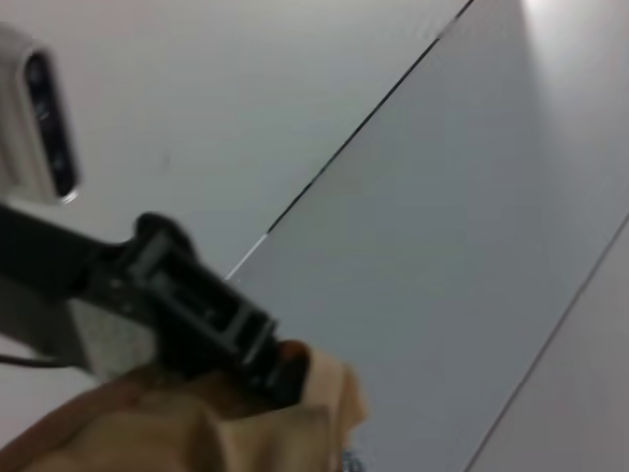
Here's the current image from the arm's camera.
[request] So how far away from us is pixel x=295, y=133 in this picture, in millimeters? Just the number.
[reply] 843
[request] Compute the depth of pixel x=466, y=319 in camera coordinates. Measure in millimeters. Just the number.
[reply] 618
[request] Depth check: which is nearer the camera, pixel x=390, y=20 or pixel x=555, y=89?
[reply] pixel x=555, y=89
